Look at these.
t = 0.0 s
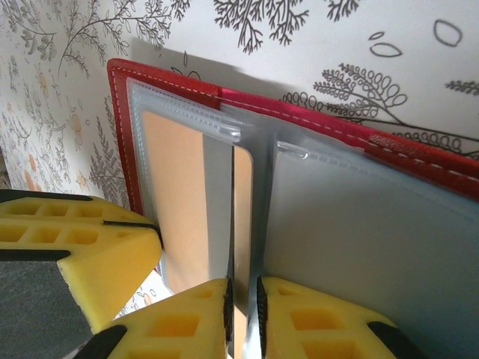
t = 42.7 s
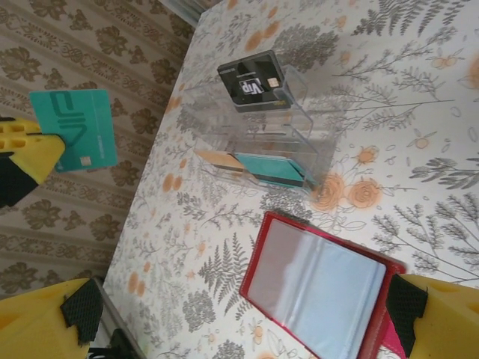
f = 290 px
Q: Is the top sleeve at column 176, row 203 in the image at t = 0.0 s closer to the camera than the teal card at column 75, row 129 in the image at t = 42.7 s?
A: Yes
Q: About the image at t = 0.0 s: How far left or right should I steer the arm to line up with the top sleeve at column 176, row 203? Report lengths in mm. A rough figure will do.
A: left 25
